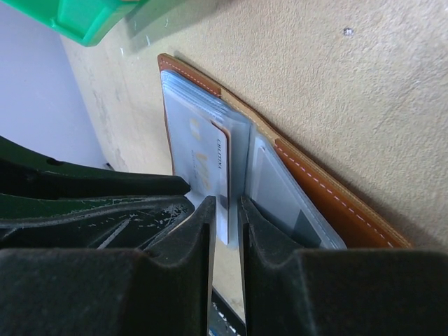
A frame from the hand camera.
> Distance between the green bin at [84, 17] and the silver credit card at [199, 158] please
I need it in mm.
108
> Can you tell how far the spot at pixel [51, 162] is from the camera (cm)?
16.2
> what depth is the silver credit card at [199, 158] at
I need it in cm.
15.1
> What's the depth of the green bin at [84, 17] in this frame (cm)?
16.0
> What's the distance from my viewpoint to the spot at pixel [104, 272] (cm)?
3.3
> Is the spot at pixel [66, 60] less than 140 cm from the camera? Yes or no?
Yes
